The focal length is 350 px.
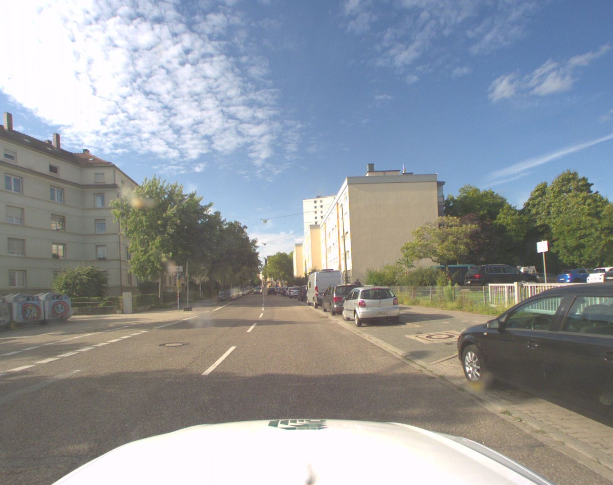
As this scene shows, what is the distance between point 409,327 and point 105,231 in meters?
39.7

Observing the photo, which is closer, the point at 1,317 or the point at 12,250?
the point at 1,317

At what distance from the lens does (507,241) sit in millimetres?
56487

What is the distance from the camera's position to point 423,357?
718cm

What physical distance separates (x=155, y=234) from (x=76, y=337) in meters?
18.3

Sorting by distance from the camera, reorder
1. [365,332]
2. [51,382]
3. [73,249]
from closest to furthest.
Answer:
[51,382], [365,332], [73,249]

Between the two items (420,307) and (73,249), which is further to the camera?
(73,249)

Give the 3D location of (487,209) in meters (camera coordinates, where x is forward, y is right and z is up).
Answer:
(50.81, 24.99, 4.22)

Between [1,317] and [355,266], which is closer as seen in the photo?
[1,317]

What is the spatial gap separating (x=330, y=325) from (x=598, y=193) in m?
51.8

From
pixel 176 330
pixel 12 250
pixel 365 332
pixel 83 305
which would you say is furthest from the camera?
pixel 12 250

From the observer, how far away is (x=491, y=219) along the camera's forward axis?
158 feet

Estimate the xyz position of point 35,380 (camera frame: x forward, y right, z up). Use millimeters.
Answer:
(5677, -4705, -2351)

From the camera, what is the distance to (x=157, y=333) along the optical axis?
11.5 metres

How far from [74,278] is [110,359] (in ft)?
75.6

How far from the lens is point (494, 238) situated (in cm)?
4784

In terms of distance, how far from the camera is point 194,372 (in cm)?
612

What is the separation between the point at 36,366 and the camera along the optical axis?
683 centimetres

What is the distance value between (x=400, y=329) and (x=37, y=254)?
126ft

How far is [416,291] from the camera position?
24.8m

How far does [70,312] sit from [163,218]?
11.1 metres

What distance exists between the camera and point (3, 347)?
10.0m

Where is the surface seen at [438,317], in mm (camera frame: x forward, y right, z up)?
(13723, 5121, -2905)
